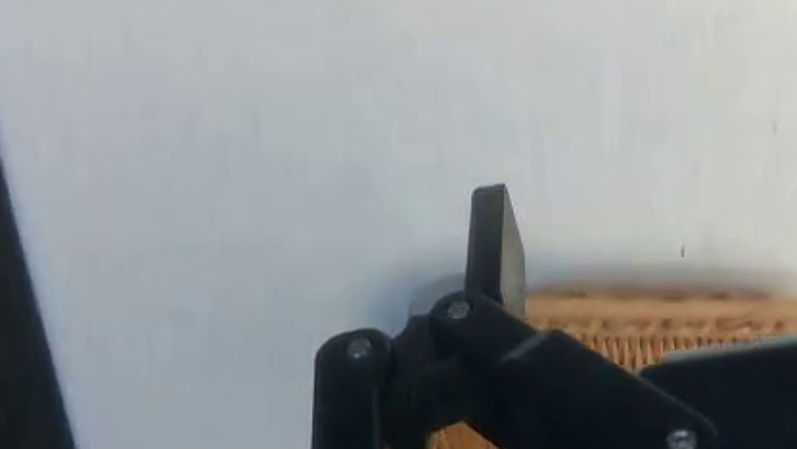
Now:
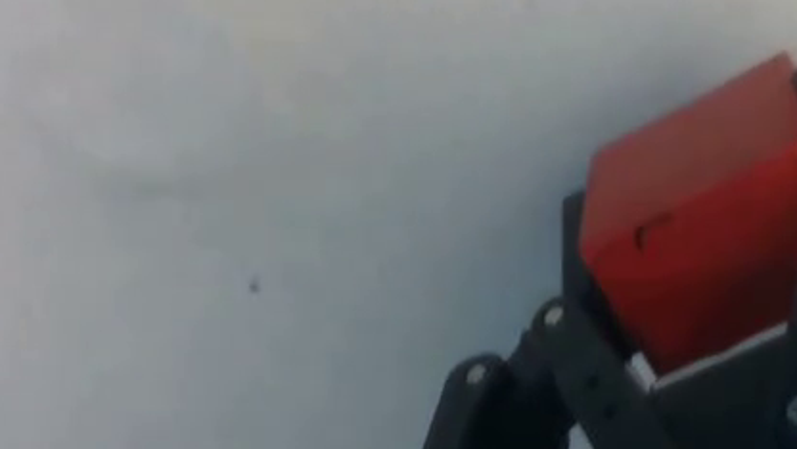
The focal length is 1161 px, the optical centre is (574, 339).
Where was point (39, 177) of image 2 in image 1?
out of view
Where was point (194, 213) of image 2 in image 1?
out of view
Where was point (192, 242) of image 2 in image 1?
out of view
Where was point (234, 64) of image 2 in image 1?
out of view
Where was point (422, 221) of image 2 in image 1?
out of view
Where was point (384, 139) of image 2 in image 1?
out of view
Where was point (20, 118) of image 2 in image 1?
out of view
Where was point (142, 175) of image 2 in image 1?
out of view
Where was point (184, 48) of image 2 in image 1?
out of view
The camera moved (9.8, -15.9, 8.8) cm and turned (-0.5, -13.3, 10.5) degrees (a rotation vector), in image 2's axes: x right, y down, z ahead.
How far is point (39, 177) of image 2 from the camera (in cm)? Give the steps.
Match in image 1: out of view, so can't triangulate
Estimated depth: about 34.3 cm
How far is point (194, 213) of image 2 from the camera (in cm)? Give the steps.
Match in image 1: out of view, so can't triangulate
Estimated depth: about 34.6 cm
